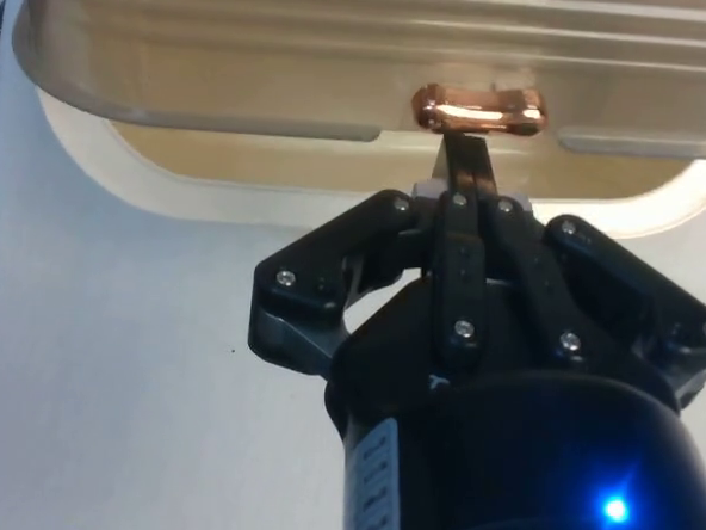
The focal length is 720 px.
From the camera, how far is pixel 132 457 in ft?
1.761

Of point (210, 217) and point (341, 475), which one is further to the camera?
point (341, 475)

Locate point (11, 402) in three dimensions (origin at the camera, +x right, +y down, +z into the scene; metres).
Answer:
(-0.243, 0.098, 0.519)

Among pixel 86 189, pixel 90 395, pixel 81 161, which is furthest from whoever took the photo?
pixel 90 395

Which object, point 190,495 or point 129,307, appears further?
point 190,495

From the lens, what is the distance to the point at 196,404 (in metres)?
0.529

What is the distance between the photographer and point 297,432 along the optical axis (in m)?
0.541

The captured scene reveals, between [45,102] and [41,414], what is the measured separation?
27.8 cm

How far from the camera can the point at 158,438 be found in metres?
0.534

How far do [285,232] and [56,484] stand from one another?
0.838 ft

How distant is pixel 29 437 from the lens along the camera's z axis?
52.7 centimetres

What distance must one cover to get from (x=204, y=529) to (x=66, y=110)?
354 mm

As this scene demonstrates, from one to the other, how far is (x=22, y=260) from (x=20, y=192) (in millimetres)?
46

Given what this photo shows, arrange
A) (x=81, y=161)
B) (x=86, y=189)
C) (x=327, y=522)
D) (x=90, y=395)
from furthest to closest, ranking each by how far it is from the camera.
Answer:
(x=327, y=522) → (x=90, y=395) → (x=86, y=189) → (x=81, y=161)

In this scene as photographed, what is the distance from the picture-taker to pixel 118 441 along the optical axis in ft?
1.746

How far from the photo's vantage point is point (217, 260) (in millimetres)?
502

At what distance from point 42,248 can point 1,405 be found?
0.121m

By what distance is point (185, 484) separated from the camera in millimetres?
545

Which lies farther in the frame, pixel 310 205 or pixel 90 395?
pixel 90 395

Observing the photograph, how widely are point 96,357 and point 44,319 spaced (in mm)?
43

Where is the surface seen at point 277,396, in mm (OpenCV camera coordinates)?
(-56, 97, 532)

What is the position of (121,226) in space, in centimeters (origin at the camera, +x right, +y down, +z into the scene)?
(-15.6, -2.6, 49.1)

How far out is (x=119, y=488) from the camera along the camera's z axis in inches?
21.36
